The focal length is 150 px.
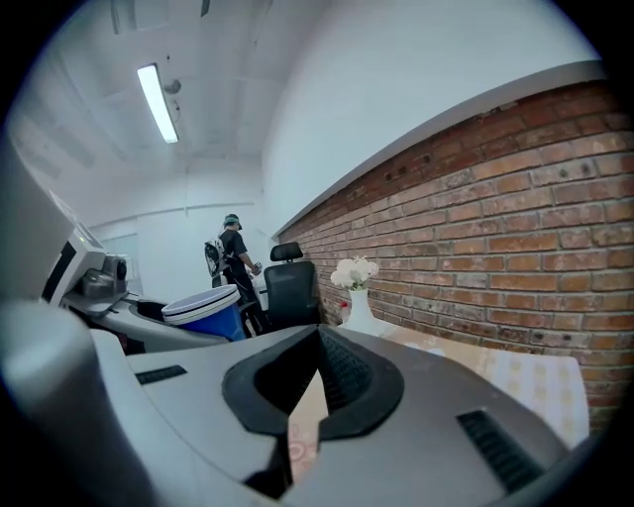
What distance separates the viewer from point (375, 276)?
31.28 inches

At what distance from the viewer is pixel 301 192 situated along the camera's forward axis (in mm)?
1169

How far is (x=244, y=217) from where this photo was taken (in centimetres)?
256.8

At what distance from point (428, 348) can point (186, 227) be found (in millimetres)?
3313

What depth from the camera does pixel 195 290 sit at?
7.113ft

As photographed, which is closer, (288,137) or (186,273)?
(288,137)

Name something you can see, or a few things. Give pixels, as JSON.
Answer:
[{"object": "blue bucket", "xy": [206, 310]}]

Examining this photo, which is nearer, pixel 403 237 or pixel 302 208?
pixel 403 237

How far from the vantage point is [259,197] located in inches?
105.90

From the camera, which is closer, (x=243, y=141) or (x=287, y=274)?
(x=287, y=274)

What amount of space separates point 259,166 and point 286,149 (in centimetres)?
175.2

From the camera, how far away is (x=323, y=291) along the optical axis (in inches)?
54.29

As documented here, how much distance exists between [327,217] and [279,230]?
111.6cm

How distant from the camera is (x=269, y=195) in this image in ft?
7.314

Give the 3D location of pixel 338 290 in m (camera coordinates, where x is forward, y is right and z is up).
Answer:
(1.149, 0.150, -0.295)

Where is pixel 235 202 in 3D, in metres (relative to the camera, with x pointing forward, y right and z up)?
(2.507, -1.569, 0.948)

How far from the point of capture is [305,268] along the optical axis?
143.8cm

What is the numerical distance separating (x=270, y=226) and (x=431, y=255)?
2.310 meters
